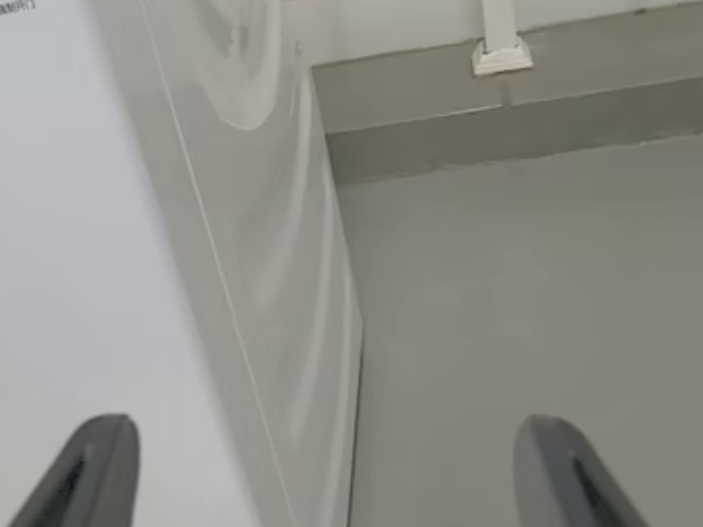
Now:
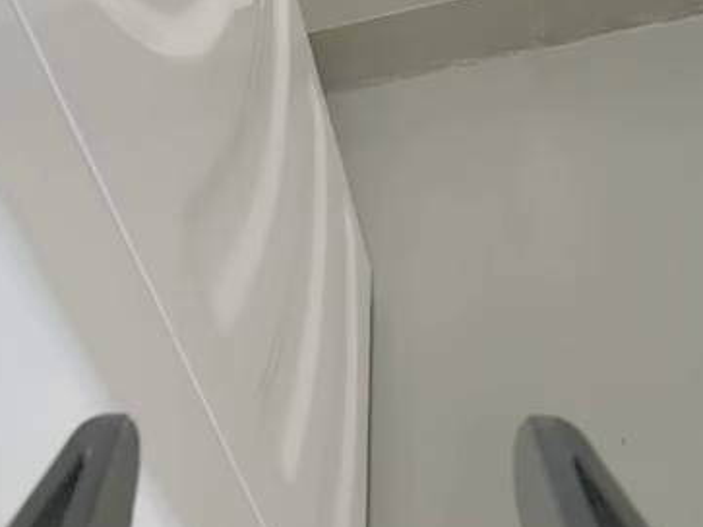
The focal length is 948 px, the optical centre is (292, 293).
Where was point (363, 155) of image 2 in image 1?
[363, 237]
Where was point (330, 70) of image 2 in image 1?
[340, 165]
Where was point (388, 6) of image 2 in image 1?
[393, 116]
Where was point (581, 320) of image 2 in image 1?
[535, 373]
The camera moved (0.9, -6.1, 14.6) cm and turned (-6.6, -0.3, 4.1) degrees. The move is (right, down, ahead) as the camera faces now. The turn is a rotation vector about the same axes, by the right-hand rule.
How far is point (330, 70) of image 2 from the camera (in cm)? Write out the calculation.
Same point in image 1: (340, 165)
Lens distortion: small
With the camera's turn undone = (340, 165) rotated by (6.6, 0.3, -4.1) degrees = (333, 48)
Shift in y = 48 - 70 = -22 px
Pixels from centre = 48 - 293 = -245 px
Depth = (focal length * move down - pixels from centre * move ahead) / shift = (948 * (-6.1) - (-245) * 14.6) / (-22) = (-5782.8 - (-3577)) / (-22) = -2205.8 / (-22) = 100.3 cm
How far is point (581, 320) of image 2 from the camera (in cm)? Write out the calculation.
Same point in image 1: (535, 373)
Lens distortion: small
With the camera's turn undone = (535, 373) rotated by (6.6, 0.3, -4.1) degrees = (541, 246)
Shift in y = 246 - 320 = -74 px
Pixels from centre = 246 - 293 = -47 px
Depth = (focal length * move down - pixels from centre * move ahead) / shift = (948 * (-6.1) - (-47) * 14.6) / (-74) = (-5782.8 - (-686.2)) / (-74) = -5096.6 / (-74) = 68.9 cm
